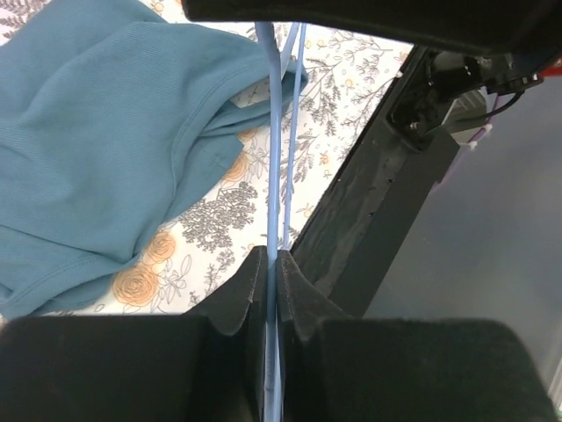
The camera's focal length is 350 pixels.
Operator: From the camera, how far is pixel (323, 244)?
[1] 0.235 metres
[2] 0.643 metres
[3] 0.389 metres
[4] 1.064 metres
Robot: 3
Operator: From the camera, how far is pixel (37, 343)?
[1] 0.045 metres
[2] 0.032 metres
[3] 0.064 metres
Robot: 2
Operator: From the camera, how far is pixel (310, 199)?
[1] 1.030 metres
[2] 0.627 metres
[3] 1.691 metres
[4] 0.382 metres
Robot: 4
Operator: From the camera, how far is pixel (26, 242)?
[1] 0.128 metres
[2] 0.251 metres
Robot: 2
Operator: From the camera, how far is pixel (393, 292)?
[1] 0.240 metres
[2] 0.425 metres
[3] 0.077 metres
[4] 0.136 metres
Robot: 2
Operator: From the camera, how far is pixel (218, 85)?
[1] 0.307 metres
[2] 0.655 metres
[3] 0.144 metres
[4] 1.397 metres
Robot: 1
